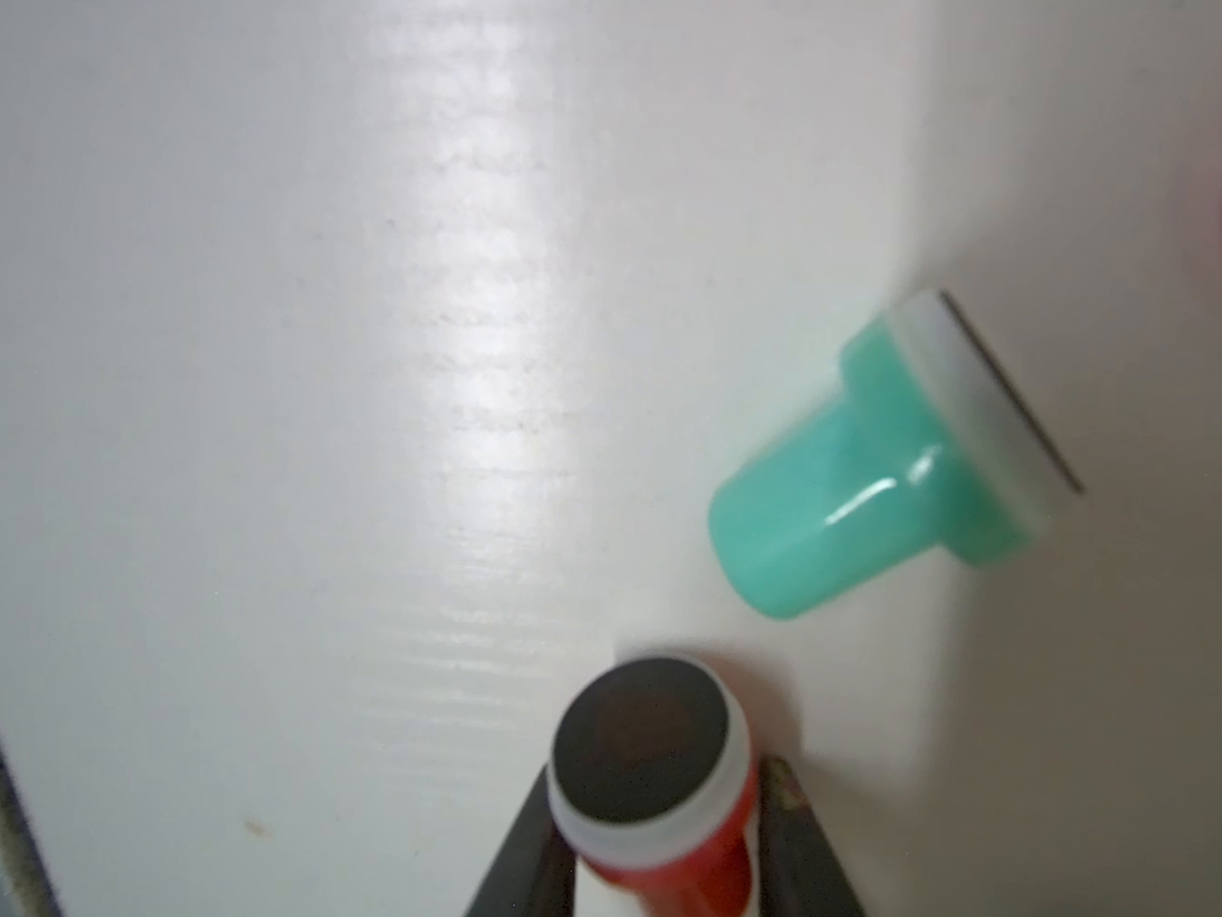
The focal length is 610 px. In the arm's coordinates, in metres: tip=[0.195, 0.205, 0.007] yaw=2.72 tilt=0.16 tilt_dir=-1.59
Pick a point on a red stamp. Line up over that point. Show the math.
Red stamp: pixel (688, 882)
Where the gripper would land: (671, 803)
Gap right in the image ≈ 0.003 m
Gap up in the image ≈ 0.010 m (as if seen from straight overhead; perspective puts the point's pixel below the landing spot)
Image right, in the arm's axes = (cos(yaw), sin(yaw)) = (cos(2.72), sin(2.72)) = (-0.912, 0.409)
Image up, in the arm's axes = (-sin(yaw), cos(yaw)) = (-0.409, -0.912)
Move = gap right × image right + gap up × image up = 0.003 × (-0.912, 0.409) + 0.010 × (-0.409, -0.912) = (-0.007, -0.008) m
Target = tip + move = (0.195, 0.205) + (-0.007, -0.008) = (0.188, 0.197) m
Distance to move = √((-0.007)² + (-0.008)²) = 0.011 m
Lined up to begin with (within 0.02 m)? 0.011 < 0.02, so yes
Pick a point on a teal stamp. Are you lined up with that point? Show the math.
Teal stamp: pixel (849, 487)
Where the gripper would land: (671, 803)
Gap right in the image ≈ 0.018 m
Gap up in the image ≈ 0.057 m
Image right, in the arm's axes = (cos(yaw), sin(yaw)) = (cos(2.72), sin(2.72)) = (-0.912, 0.409)
Image up, in the arm's axes = (-sin(yaw), cos(yaw)) = (-0.409, -0.912)
Move = gap right × image right + gap up × image up = 0.018 × (-0.912, 0.409) + 0.057 × (-0.409, -0.912) = (-0.040, -0.045) m
Target = tip + move = (0.195, 0.205) + (-0.040, -0.045) = (0.155, 0.160) m
Distance to move = √((-0.040)² + (-0.045)²) = 0.060 m
Lined up (within 0.02 m)? 0.060 ≥ 0.02, so no
